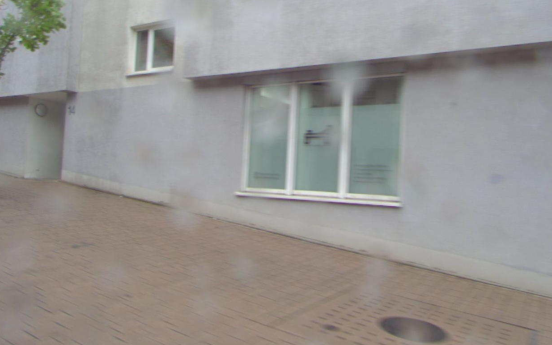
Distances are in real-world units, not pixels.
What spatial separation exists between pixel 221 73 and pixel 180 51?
1.66 m

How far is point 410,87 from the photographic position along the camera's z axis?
283 inches

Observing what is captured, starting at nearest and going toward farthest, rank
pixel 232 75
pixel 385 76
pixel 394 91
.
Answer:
1. pixel 385 76
2. pixel 232 75
3. pixel 394 91

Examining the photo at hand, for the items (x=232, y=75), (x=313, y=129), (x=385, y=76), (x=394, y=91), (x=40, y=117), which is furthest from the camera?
(x=40, y=117)

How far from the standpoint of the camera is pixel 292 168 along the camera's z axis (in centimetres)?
849

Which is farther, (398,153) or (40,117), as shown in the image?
(40,117)

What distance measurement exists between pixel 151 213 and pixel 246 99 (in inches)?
116

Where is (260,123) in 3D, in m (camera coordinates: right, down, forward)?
(-0.31, -0.97, 9.07)

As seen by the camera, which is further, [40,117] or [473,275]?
[40,117]

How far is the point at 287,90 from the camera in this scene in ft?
34.6

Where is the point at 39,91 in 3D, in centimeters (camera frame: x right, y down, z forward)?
(-659, -216, 1270)

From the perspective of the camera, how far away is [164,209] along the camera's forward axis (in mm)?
9866

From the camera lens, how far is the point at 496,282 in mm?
6317

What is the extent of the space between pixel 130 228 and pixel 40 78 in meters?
7.41

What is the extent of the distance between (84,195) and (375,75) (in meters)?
7.03

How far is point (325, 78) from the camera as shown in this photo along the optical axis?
8134mm

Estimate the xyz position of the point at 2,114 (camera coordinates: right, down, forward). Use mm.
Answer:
(-8565, -1759, 14360)

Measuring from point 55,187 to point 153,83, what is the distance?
11.6 feet

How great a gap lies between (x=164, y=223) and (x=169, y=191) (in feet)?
6.69

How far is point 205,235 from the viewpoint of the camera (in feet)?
25.1

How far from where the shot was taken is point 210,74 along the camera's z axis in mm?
9219

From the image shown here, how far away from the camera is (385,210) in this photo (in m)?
7.30

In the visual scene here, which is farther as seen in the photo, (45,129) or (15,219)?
(45,129)
